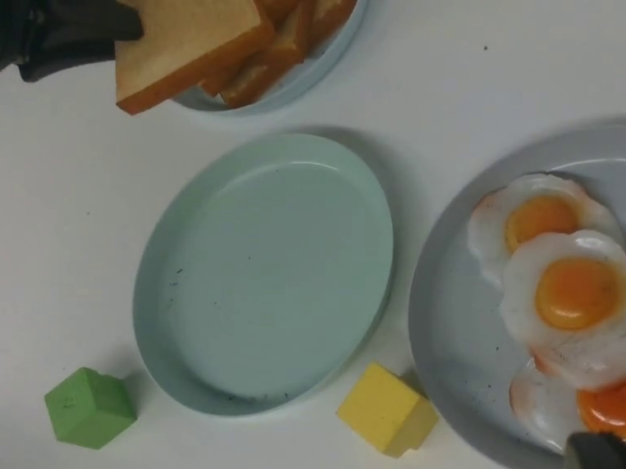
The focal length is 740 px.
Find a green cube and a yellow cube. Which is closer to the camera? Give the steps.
Green cube: at (89, 404), depth ~ 45.6 cm
Yellow cube: at (385, 411), depth ~ 37.1 cm
Depths: 37.1 < 45.6
Closer to the camera: yellow cube
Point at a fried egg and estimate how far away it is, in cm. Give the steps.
Location: (541, 203)
Edges: (468, 247), (595, 202)
Span in pixels = sqrt((595 - 468)**2 + (247 - 202)**2) = 135 px
True span ~ 7.0 cm
Depth = focal length * true span / span in pixels = 740 * 7.0 / 135 = 38.4 cm
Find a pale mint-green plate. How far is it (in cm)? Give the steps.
Location: (264, 275)
Edges: (172, 395), (356, 156)
Span in pixels = sqrt((356 - 172)**2 + (395 - 156)**2) = 302 px
True span ~ 18.5 cm
Depth = focal length * true span / span in pixels = 740 * 18.5 / 302 = 45.3 cm
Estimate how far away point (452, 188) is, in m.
0.439
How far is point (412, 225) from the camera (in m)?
0.442
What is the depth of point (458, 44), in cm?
47.2
